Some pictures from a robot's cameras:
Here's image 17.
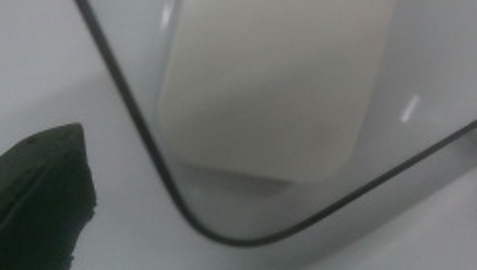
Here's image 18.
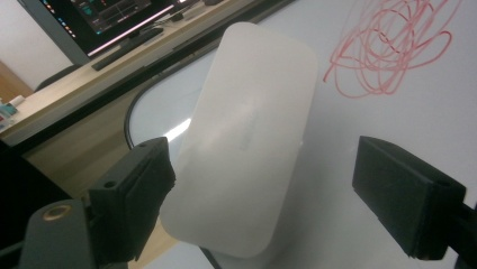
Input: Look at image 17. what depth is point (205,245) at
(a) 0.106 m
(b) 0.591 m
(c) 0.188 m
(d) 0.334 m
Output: (c) 0.188 m
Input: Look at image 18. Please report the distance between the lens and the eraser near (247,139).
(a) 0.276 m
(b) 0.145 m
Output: (b) 0.145 m
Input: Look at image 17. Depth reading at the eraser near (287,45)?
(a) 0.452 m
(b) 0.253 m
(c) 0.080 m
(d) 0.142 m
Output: (d) 0.142 m
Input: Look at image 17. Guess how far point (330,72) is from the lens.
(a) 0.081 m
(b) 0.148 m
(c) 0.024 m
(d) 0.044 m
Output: (b) 0.148 m
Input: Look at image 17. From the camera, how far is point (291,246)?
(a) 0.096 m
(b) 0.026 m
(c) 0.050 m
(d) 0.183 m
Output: (d) 0.183 m
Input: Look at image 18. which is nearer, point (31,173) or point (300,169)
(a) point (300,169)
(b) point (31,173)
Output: (a) point (300,169)
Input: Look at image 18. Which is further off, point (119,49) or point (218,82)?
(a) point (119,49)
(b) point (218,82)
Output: (a) point (119,49)
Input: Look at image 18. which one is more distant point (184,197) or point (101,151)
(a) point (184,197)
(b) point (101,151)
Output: (b) point (101,151)
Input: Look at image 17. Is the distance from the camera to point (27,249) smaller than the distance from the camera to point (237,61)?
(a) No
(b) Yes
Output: (b) Yes
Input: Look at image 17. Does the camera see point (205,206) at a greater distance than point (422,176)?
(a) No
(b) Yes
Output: (a) No
